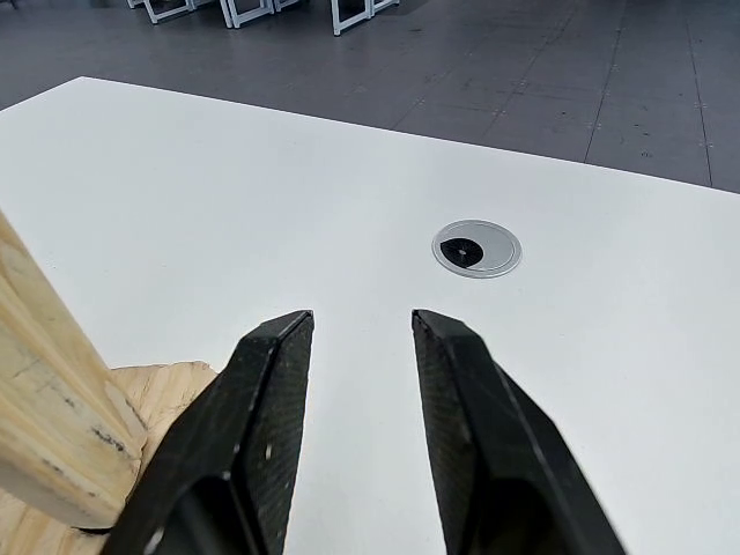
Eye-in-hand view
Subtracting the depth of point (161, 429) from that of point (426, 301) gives 70 mm.
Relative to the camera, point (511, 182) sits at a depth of 299 mm.
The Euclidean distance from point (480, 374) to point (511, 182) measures 281 mm.
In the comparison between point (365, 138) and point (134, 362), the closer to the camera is point (134, 362).
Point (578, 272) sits 231 mm from the camera.
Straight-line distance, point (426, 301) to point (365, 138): 225 mm.
